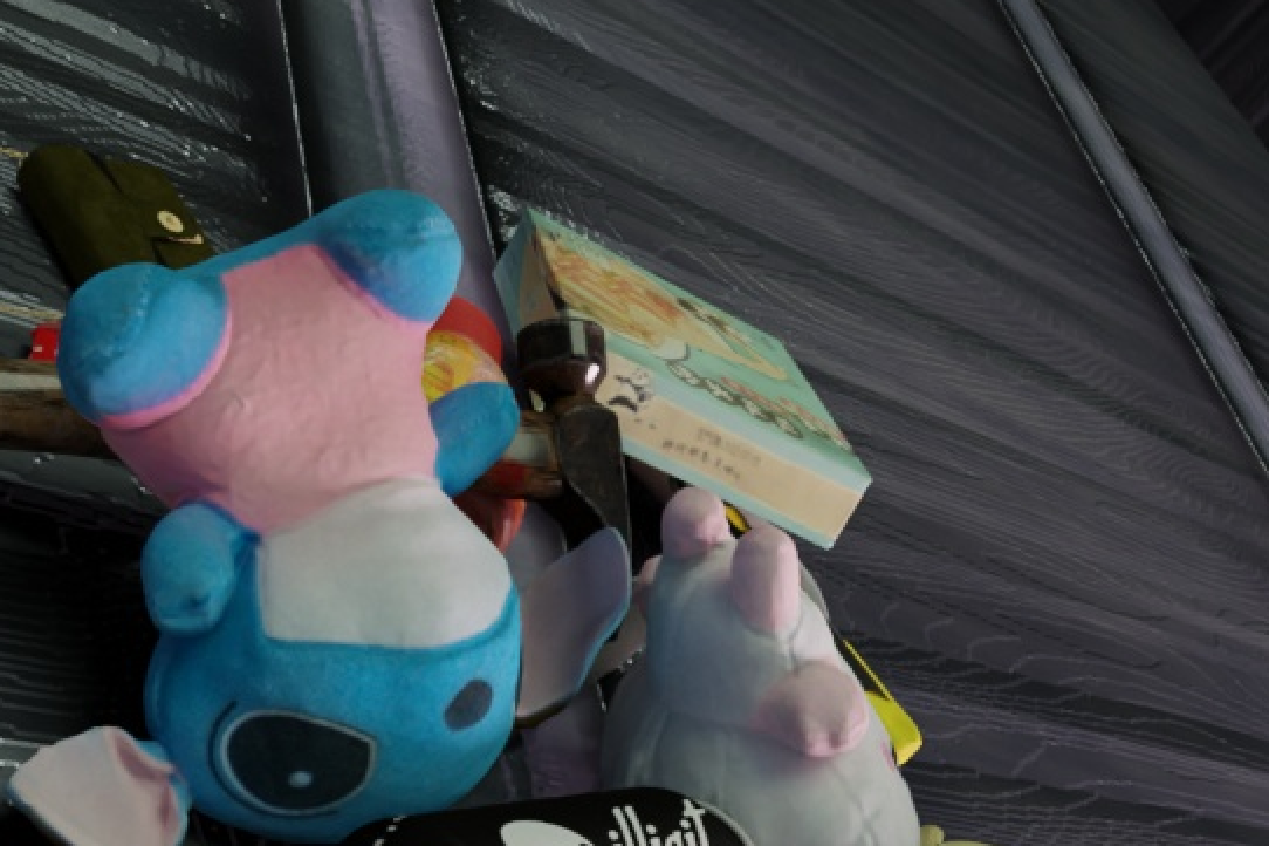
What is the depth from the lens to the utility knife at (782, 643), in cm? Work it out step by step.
Edges: (679, 489), (854, 752)
Real size parallel to the image plane ≈ 13.4 cm
Apparent size = √((854 - 679)² + (752 - 489)²) = 316 px
Focal length ≈ 2150 px
Depth = focal length · real size / apparent size = 2150 · 13.4 / 316 = 91.2 cm
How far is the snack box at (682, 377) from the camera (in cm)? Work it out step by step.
Edges: (498, 279), (870, 485)
Real size parallel to the image plane ≈ 18.8 cm
Apparent size = √((870 - 498)² + (485 - 279)²) = 425 px
Depth = focal length · real size / apparent size = 2150 · 18.8 / 425 = 95.1 cm
